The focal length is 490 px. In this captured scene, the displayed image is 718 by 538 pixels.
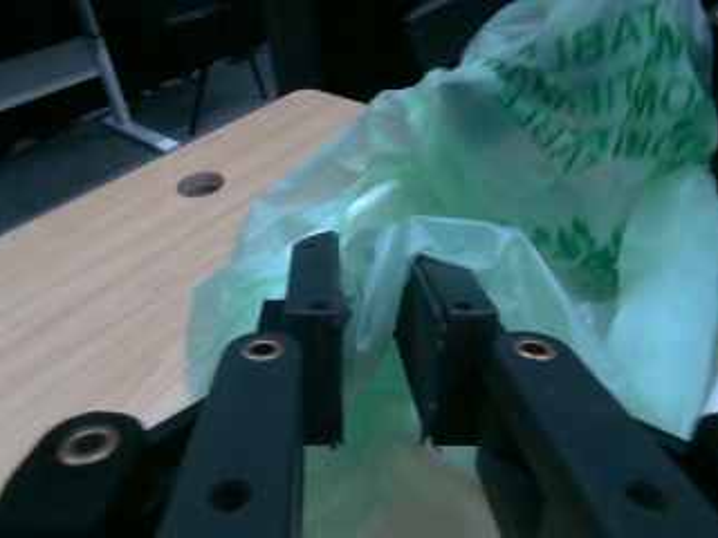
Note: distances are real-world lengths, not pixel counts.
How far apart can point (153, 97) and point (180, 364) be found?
7.397 ft

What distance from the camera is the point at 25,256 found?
0.411m

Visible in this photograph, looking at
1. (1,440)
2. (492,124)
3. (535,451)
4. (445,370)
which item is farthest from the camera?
(1,440)

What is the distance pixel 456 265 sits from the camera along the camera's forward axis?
99mm

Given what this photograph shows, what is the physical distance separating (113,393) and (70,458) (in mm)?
288

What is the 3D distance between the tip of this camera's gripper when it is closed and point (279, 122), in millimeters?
531

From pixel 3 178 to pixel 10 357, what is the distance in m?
1.885

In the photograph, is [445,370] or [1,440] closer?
[445,370]

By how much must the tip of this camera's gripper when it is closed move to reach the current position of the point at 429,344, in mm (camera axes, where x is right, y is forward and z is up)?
(9, -29, -5)

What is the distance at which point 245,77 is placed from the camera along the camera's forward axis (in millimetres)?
2307

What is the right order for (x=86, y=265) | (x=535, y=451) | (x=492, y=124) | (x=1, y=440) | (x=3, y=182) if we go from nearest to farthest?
(x=535, y=451)
(x=492, y=124)
(x=1, y=440)
(x=86, y=265)
(x=3, y=182)

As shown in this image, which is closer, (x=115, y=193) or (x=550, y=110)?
(x=550, y=110)

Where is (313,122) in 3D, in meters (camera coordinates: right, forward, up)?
(-0.057, 0.597, 0.181)

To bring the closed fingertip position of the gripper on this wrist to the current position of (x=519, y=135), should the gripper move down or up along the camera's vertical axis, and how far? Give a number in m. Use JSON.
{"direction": "up", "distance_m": 0.046}

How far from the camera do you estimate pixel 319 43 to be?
1314 millimetres

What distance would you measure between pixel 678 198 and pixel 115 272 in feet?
1.268

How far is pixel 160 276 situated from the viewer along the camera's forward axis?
0.389 m

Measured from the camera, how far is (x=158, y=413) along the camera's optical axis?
0.967ft

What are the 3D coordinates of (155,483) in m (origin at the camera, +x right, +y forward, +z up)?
(-0.027, 0.062, -0.028)

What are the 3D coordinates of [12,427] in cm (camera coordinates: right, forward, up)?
(-21.5, 28.7, -9.8)

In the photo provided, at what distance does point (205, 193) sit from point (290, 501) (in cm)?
46.9

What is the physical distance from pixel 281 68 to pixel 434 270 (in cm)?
147.4

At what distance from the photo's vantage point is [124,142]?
1.955 meters

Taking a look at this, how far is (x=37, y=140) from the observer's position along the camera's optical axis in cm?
197.9

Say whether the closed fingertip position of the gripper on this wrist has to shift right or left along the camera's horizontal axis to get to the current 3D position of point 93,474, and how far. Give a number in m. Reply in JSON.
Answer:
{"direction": "left", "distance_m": 0.032}

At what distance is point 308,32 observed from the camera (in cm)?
130.7

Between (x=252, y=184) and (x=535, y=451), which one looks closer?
(x=535, y=451)
